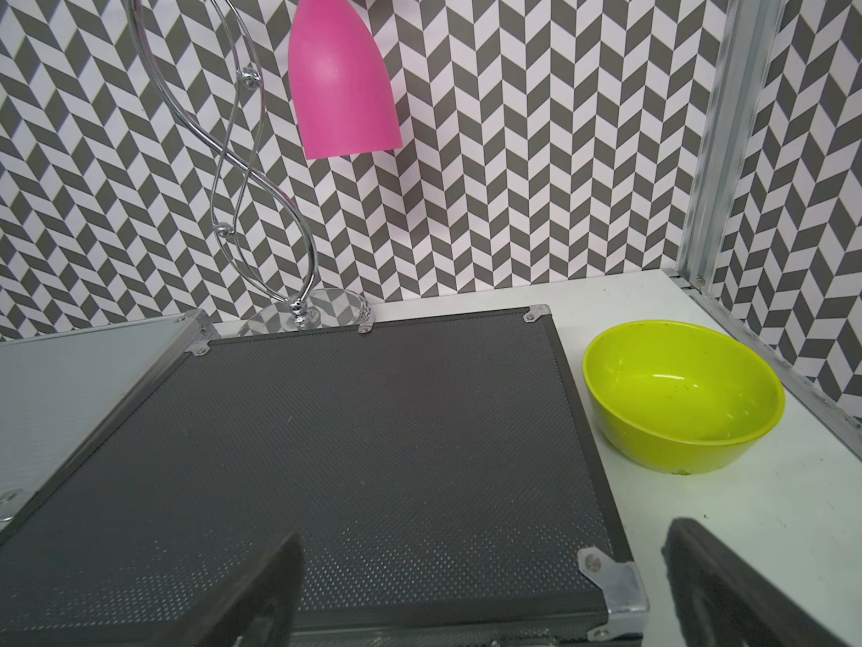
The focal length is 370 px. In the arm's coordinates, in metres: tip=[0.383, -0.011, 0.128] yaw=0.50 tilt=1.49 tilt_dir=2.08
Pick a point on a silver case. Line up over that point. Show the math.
Silver case: pixel (20, 400)
Going straight down, the gripper lands: below the picture
Offset right in the picture ≈ -0.339 m
Offset up in the picture ≈ 0.156 m
Picture right, in the arm's axes = (cos(yaw), sin(yaw)) = (cos(0.50), sin(0.50)) = (0.878, 0.479)
Picture up, in the arm's axes = (-sin(yaw), cos(yaw)) = (-0.479, 0.878)
Move = offset right * picture right + offset up * picture up = -0.339 * (0.878, 0.479) + 0.156 * (-0.479, 0.878) = (-0.372, -0.025) m
Target = tip + move = (0.383, -0.011) + (-0.372, -0.025) = (0.011, -0.036) m
Length of the move = sqrt((-0.372)^2 + (-0.025)^2) = 0.373 m
Already lined up (within 0.02 m)? 0.373 >= 0.02, so no
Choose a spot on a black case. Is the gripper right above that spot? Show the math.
Black case: pixel (334, 457)
Going straight down, the gripper lands: below the picture
Offset right in the picture ≈ -0.073 m
Offset up in the picture ≈ 0.085 m
Picture right, in the arm's axes = (cos(yaw), sin(yaw)) = (cos(0.50), sin(0.50)) = (0.878, 0.479)
Picture up, in the arm's axes = (-sin(yaw), cos(yaw)) = (-0.479, 0.878)
Move = offset right * picture right + offset up * picture up = -0.073 * (0.878, 0.479) + 0.085 * (-0.479, 0.878) = (-0.105, 0.040) m
Target = tip + move = (0.383, -0.011) + (-0.105, 0.040) = (0.278, 0.029) m
Length of the move = sqrt((-0.105)^2 + 0.040^2) = 0.112 m
Lined up (within 0.02 m)? 0.112 >= 0.02, so no
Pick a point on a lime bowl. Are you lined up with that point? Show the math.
Lime bowl: pixel (682, 400)
Going straight down, the gripper lands: below the picture
Offset right in the picture ≈ 0.180 m
Offset up in the picture ≈ 0.179 m
Picture right, in the arm's axes = (cos(yaw), sin(yaw)) = (cos(0.50), sin(0.50)) = (0.878, 0.479)
Picture up, in the arm's axes = (-sin(yaw), cos(yaw)) = (-0.479, 0.878)
Move = offset right * picture right + offset up * picture up = 0.180 * (0.878, 0.479) + 0.179 * (-0.479, 0.878) = (0.072, 0.243) m
Target = tip + move = (0.383, -0.011) + (0.072, 0.243) = (0.455, 0.232) m
Length of the move = sqrt(0.072^2 + 0.243^2) = 0.253 m
Lined up (within 0.02 m)? 0.253 >= 0.02, so no
